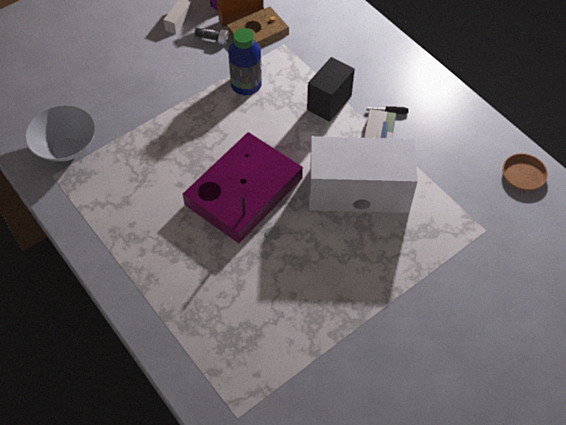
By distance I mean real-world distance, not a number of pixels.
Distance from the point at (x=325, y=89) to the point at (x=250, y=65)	12 centimeters
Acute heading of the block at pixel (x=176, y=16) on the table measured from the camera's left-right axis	65°
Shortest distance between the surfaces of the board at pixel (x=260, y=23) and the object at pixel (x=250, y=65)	4 centimeters
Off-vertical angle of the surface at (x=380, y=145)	90°
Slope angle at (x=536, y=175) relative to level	0°
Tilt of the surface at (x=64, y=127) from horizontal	49°
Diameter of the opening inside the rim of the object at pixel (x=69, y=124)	10 centimeters
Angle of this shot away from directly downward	33°
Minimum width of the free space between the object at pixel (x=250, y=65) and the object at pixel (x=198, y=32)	6 centimeters
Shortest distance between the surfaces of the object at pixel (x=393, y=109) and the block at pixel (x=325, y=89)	3 centimeters
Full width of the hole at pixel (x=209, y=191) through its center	3 centimeters
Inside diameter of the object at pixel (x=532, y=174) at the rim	6 centimeters
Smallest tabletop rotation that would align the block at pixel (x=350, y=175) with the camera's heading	89°
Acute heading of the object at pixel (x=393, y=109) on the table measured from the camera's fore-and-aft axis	87°
